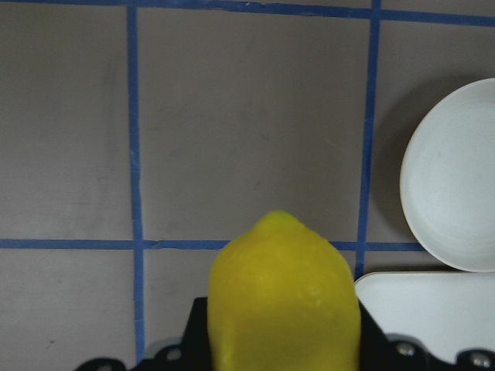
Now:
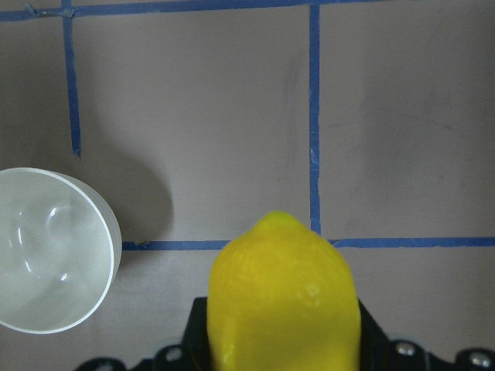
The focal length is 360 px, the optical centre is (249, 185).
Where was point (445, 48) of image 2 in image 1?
[260, 60]
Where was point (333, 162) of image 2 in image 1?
[154, 165]
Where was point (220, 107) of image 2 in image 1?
[35, 104]
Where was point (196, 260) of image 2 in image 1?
[14, 259]
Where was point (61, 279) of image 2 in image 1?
out of view
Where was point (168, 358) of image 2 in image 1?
on the gripper
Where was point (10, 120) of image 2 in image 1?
out of view
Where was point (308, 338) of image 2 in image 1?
moved
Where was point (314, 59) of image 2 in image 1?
[132, 61]
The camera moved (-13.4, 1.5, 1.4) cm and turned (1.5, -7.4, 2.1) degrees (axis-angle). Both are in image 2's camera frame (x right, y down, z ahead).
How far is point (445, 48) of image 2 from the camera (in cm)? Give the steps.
Match in image 1: (260, 60)
Lens distortion: small
Corrected for the turn = (260, 60) rotated by (-1.5, 7.4, -2.1) degrees = (302, 68)
Parallax in x = 302 - 445 = -143 px
Pixels from centre = 302 - 249 = 53 px
Depth = (focal length · move right - pixels from centre · move ahead) / parallax = (360 · (-13.4) - 53 · 1.4) / (-143) = (-4824 - 74.2) / (-143) = -4898.2 / (-143) = 34.3 cm
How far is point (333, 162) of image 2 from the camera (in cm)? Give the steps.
Match in image 1: (154, 165)
Lens distortion: small
Corrected for the turn = (154, 165) rotated by (-1.5, 7.4, -2.1) degrees = (202, 177)
Parallax in x = 202 - 333 = -131 px
Pixels from centre = 202 - 249 = -47 px
Depth = (focal length · move right - pixels from centre · move ahead) / parallax = (360 · (-13.4) - (-47) · 1.4) / (-131) = (-4824 - (-65.8)) / (-131) = -4758.2 / (-131) = 36.3 cm
